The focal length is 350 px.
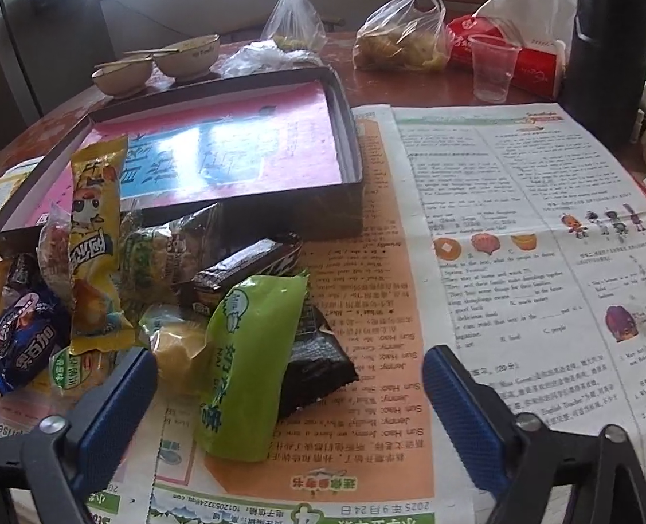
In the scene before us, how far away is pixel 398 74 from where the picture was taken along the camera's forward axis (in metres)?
0.424

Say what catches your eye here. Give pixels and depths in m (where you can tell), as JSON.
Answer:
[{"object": "green packet", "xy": [250, 354], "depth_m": 0.130}, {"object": "tall yellow packet", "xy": [98, 240], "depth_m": 0.147}, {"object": "black flask", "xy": [614, 11]}, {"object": "box", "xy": [347, 207], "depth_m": 0.195}, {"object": "clear cup", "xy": [493, 69]}]

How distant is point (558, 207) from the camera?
22.3cm

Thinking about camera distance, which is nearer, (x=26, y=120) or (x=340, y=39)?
(x=340, y=39)

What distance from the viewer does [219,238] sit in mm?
185

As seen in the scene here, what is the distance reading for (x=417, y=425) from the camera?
5.36 inches

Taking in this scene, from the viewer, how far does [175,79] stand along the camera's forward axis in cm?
48.1

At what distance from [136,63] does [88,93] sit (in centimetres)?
26.2

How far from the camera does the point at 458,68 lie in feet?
1.431

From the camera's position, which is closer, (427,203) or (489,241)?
(489,241)

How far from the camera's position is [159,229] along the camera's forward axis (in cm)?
17.2

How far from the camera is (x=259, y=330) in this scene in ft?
0.434

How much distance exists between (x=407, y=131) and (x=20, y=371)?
34.6cm

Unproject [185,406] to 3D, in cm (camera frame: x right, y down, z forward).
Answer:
(-6.3, 6.9, 14.6)

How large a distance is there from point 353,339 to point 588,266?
0.167 metres

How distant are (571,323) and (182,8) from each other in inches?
58.61

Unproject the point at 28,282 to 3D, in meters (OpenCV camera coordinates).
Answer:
(-0.202, 0.016, 0.180)

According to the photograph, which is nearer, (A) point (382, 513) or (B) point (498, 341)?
(A) point (382, 513)
